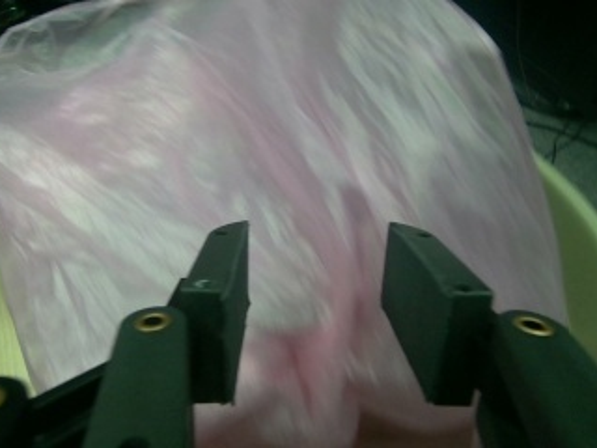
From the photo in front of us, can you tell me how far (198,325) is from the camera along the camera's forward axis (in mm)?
69

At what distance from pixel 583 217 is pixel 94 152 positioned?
21.1cm

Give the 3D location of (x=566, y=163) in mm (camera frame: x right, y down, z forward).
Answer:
(916, -208, 1432)

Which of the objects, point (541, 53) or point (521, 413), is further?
point (541, 53)

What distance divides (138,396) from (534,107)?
1.826 meters

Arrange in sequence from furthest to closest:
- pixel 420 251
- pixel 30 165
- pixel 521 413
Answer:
pixel 30 165 → pixel 420 251 → pixel 521 413

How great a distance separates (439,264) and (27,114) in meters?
0.185

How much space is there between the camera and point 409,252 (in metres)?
0.097

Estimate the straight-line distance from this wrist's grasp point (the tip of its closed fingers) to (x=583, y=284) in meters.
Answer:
0.135

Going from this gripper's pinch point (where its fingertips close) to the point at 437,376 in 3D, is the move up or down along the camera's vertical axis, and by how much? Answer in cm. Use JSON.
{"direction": "down", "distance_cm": 2.1}

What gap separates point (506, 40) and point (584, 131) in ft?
1.436

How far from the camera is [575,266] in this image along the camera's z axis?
0.181 metres

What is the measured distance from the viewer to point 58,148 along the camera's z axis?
0.561ft

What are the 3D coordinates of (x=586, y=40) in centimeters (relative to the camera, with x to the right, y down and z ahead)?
(91.2, -58.3, 132.9)

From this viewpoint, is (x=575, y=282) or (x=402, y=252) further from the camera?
(x=575, y=282)

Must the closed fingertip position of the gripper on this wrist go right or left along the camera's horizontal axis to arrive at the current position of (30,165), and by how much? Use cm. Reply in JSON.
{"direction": "left", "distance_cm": 11.7}

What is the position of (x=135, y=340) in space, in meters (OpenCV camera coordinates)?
(-0.024, 0.017, 0.059)

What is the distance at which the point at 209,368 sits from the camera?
0.071 m

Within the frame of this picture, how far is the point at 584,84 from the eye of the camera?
141.4 cm

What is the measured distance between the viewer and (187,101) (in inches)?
7.20

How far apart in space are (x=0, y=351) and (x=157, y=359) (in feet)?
1.195

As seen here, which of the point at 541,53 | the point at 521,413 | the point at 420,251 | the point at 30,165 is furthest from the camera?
the point at 541,53

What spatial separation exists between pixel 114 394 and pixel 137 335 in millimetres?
11

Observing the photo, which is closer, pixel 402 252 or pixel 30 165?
pixel 402 252

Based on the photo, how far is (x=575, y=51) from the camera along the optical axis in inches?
53.89

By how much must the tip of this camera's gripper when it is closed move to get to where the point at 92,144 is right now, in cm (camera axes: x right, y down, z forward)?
(-9.4, -4.4, 6.1)

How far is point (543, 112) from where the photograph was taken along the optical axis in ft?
5.126
